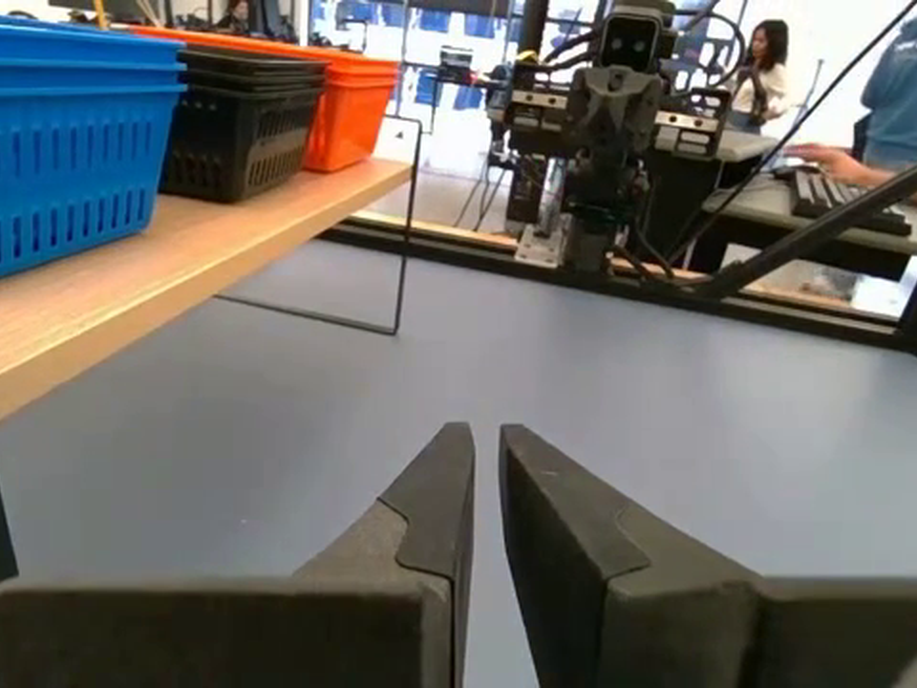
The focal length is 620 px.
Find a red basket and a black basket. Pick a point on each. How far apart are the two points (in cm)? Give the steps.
Red basket: pixel (363, 77), depth ~ 38.9 cm
Black basket: pixel (235, 151), depth ~ 29.1 cm
Difference across the image ~ 9.4 cm
Depth difference = 38.9 - 29.1 = 9.8 cm
Straight-line distance = sqrt(difference across the image**2 + depth difference**2) = sqrt(9.4**2 + 9.8**2) = 13.6 cm
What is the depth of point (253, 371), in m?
0.466
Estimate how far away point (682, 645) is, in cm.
4.3
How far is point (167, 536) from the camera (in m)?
0.303
